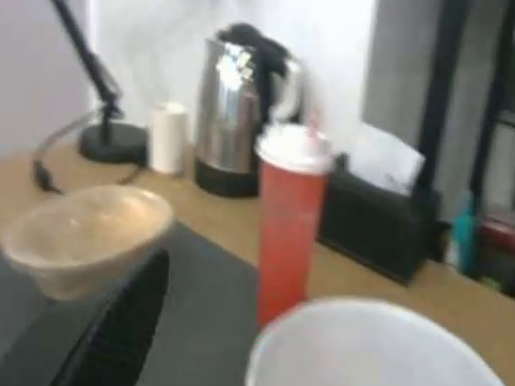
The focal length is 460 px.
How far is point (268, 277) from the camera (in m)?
0.558
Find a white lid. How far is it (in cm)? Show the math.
Location: (295, 147)
Edges: (291, 171), (299, 125)
Span in pixels = √((299 - 291)² + (171 - 125)²) = 47 px
True span ≈ 5.2 cm
Distance = focal length · true span / span in pixels = 460 · 5.2 / 47 = 50.9 cm
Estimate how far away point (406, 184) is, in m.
0.752
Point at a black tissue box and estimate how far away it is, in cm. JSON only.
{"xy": [380, 227], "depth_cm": 73.5}
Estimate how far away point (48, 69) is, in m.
1.218
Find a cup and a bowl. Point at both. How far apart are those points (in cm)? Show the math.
Cup: pixel (170, 117), depth ≈ 87.0 cm
Bowl: pixel (79, 241), depth ≈ 60.0 cm
Offset across the image ≈ 16.9 cm
Depth offset = 87.0 - 60.0 = 27.0 cm
Total distance = √(offset across the image² + depth offset²) = √(16.9² + 27.0²) = 31.9 cm
